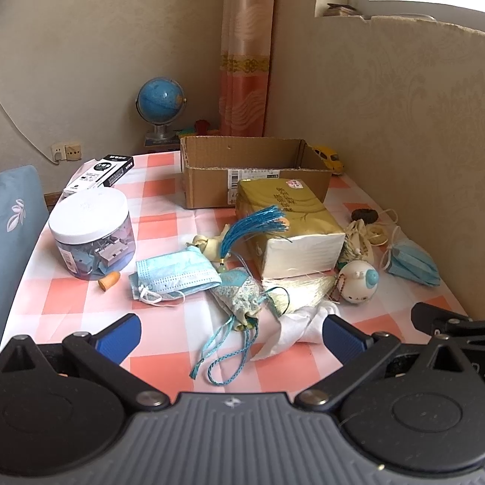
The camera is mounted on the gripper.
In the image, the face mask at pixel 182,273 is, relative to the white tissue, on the left.
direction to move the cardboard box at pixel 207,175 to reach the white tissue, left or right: right
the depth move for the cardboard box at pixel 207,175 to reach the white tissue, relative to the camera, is closer
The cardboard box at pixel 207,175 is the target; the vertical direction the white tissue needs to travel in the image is up.
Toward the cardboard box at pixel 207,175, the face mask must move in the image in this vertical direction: up.
